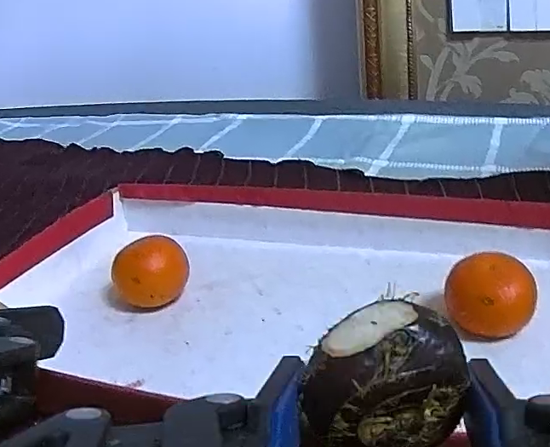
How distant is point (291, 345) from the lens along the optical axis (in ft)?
0.980

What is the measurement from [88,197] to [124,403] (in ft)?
1.041

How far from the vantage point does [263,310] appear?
0.333m

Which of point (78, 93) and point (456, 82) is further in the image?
point (78, 93)

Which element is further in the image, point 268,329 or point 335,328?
point 268,329

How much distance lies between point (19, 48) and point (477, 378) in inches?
44.94

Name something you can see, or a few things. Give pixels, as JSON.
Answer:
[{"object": "dark brown water chestnut", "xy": [386, 397]}]

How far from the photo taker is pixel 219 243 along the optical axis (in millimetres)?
410

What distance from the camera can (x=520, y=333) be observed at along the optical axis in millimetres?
281

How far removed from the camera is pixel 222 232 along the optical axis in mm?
412

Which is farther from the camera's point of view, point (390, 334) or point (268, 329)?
point (268, 329)

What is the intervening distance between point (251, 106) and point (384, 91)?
25.6cm

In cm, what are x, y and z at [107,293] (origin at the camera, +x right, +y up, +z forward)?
(-10.0, -4.1, 36.6)

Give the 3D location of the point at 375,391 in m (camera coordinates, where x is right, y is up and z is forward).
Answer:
(0.019, -0.033, 0.120)

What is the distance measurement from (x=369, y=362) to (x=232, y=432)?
0.110 feet

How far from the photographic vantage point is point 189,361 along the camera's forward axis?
0.299m

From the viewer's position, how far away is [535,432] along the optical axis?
9.3 cm

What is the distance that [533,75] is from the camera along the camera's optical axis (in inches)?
35.36
